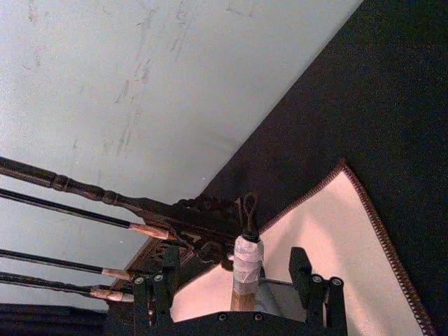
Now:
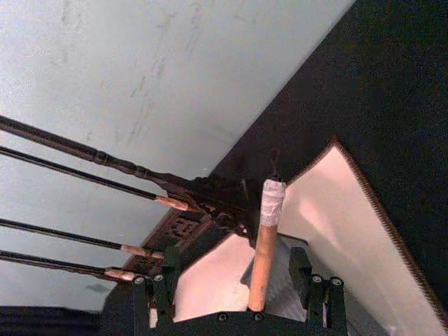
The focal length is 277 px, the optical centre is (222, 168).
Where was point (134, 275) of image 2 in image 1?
[122, 294]
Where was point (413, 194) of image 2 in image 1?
[445, 251]
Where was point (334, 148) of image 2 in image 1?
[342, 173]
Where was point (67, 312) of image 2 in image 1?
[75, 312]
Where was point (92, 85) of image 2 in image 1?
[72, 91]
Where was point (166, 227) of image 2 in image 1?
[150, 252]
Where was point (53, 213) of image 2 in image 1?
[48, 220]
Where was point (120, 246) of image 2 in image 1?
[100, 269]
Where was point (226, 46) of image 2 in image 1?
[219, 44]
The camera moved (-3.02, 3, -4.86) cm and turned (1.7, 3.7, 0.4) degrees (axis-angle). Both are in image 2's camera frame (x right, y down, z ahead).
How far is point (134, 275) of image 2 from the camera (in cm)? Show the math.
In image 1: (122, 294)
Lens distortion: small
Corrected for the turn = (122, 294) rotated by (-1.7, -3.7, -0.4) degrees = (101, 308)
Parallax in x = 101 - 134 = -33 px
Pixels from centre = 101 - 222 = -121 px
Depth = (focal length · move right - pixels from centre · move ahead) / parallax = (277 · (-3.02) - (-121) · (-4.86)) / (-33) = (-836.54 - 588.06) / (-33) = -1424.6 / (-33) = 43.2 cm
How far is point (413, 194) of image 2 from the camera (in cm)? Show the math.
In image 1: (445, 251)
Lens distortion: small
Corrected for the turn = (445, 251) rotated by (-1.7, -3.7, -0.4) degrees = (419, 254)
Parallax in y = 254 - 194 = 60 px
Pixels from centre = 254 - 168 = 86 px
Depth = (focal length · move down - pixels from centre · move ahead) / parallax = (277 · 3 - 86 · (-4.86)) / 60 = (831 - (-417.96)) / 60 = 1248.96 / 60 = 20.8 cm
